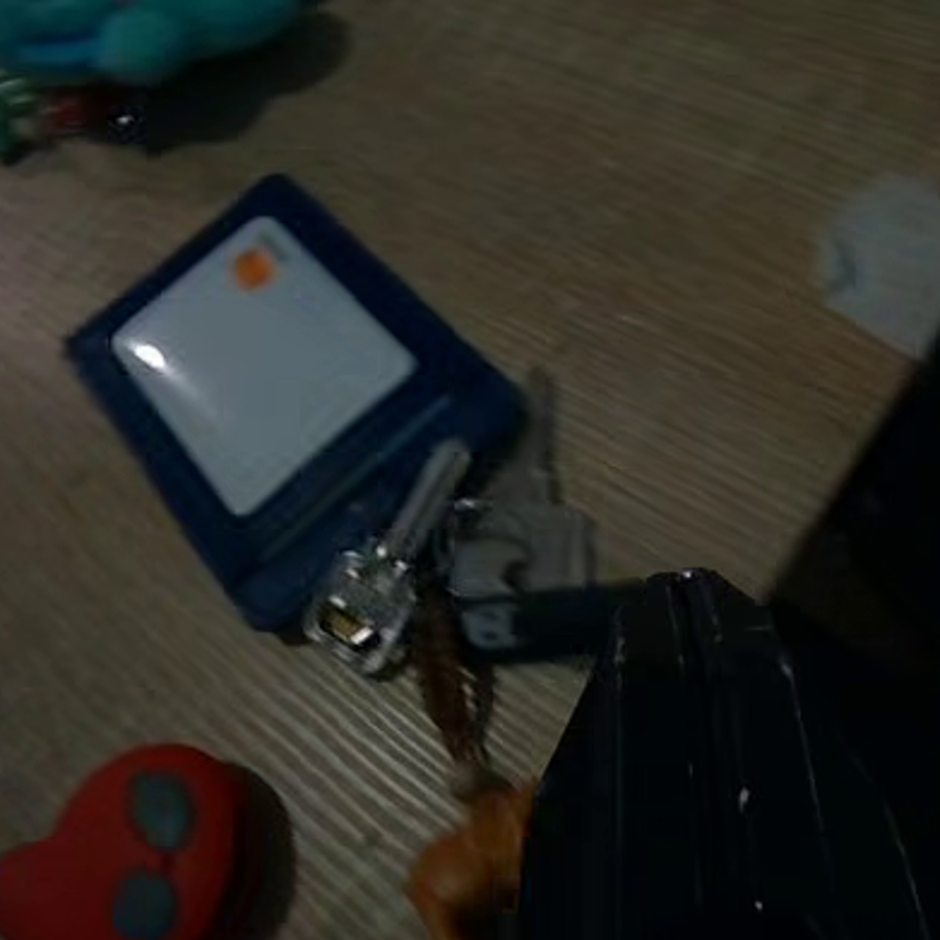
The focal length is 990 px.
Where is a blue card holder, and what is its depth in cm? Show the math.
Position in the image: (284, 453)
Opposite edges: (164, 496), (405, 285)
Size in the image = sqrt((405 - 164)^2 + (496 - 285)^2) = 320 px
Actual size: about 6.7 cm
Distance from the camera = focal length * actual size / size in the image = 990 * 6.7 / 320 = 20.7 cm
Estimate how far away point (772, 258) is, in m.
0.20
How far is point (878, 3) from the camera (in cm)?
22.7
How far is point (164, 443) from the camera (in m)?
0.21
